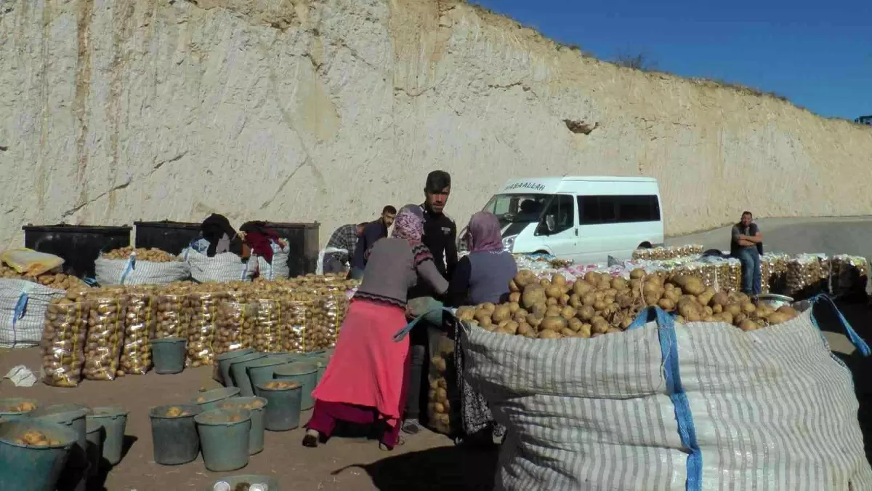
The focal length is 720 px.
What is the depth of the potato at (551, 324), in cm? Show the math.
Edges: (541, 321), (566, 325)
True size ≈ 11.6 cm
Size in the image = √((566 - 541)² + (325 - 321)²) = 25 px
Distance from the camera = focal length × true size / size in the image = 720 × 11.6 / 25 = 334.1 cm
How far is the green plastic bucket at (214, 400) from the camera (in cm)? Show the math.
Edges: (194, 403), (239, 390)
True size ≈ 36.1 cm
Size in the image = √((239 - 194)² + (403 - 390)²) = 47 px
Distance from the camera = focal length × true size / size in the image = 720 × 36.1 / 47 = 553.0 cm
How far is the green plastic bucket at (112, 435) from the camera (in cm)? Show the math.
Edges: (111, 406), (111, 465)
True size ≈ 40.4 cm
Size in the image = 465 - 406 = 59 px
Distance from the camera = focal length × true size / size in the image = 720 × 40.4 / 59 = 493.0 cm
